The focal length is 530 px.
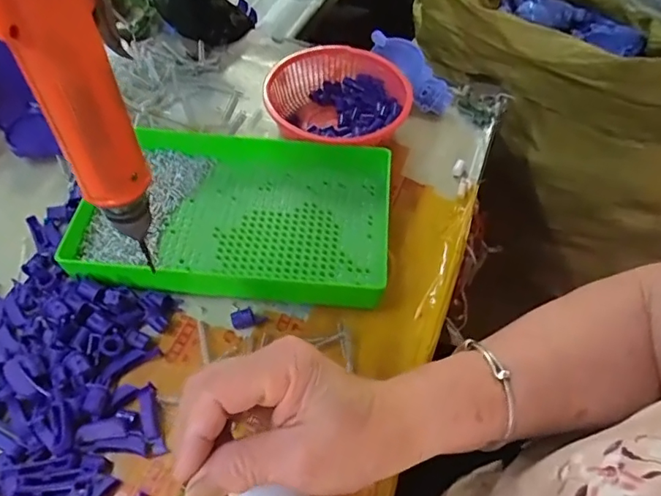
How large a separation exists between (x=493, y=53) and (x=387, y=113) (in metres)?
0.184

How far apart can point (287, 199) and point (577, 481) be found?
0.998 feet

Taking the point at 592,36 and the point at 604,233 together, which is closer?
the point at 604,233

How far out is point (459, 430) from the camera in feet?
0.962

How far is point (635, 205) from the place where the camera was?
60.5cm

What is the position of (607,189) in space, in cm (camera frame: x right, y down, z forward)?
(30.9, -6.5, 59.5)

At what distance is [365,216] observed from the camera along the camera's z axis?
1.501 ft

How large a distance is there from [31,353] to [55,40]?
0.814 feet

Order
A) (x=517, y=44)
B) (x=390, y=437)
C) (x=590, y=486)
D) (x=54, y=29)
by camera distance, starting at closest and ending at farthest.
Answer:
(x=54, y=29)
(x=590, y=486)
(x=390, y=437)
(x=517, y=44)

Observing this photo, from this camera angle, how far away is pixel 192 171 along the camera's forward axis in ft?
1.549

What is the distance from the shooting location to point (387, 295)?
1.373ft

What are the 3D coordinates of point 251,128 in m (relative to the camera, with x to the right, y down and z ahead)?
(-0.079, -0.120, 0.537)

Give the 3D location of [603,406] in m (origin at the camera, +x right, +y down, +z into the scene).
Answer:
(0.164, 0.095, 0.321)

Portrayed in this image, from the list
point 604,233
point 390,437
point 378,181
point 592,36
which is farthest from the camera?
point 592,36

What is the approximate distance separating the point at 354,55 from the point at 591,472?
0.429 meters

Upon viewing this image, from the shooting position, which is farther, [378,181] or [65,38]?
[378,181]

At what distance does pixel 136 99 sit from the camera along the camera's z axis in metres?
0.527

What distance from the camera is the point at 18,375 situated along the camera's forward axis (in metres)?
0.352

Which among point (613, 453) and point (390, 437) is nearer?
point (613, 453)

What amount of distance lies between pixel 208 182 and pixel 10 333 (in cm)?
19.1

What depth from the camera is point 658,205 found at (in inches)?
23.90

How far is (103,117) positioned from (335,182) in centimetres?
26.6

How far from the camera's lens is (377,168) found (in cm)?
47.4
